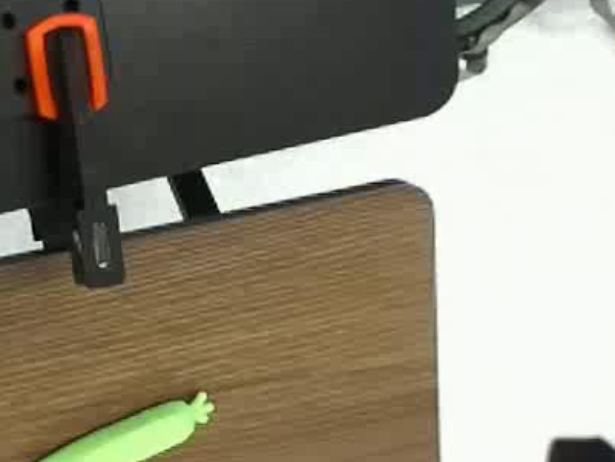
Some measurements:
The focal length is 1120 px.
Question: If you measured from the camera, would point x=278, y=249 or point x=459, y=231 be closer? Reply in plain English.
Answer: Point x=278, y=249 is nearer the lens.

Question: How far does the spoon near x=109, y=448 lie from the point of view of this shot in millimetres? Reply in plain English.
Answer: It's roughly 521 mm from the lens.

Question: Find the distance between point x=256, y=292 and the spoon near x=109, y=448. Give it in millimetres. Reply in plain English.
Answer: About 102 mm, straight-line.

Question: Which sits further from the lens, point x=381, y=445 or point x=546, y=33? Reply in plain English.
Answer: The more distant is point x=546, y=33.

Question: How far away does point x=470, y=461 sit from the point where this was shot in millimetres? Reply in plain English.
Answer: 1472 mm from the camera.

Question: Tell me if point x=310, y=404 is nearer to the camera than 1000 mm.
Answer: Yes.

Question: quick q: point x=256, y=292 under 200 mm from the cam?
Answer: No.

